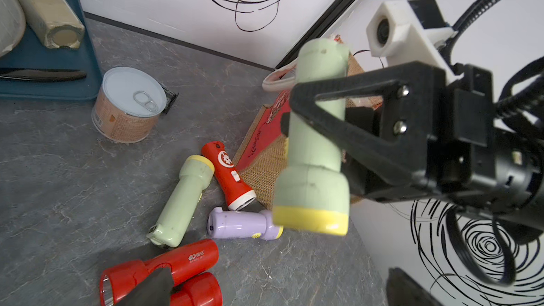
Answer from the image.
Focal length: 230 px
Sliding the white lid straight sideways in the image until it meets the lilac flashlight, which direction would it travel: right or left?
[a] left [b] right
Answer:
b
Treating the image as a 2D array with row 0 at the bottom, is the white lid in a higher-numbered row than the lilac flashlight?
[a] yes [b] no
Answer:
a
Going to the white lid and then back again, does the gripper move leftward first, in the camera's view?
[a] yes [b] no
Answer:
a
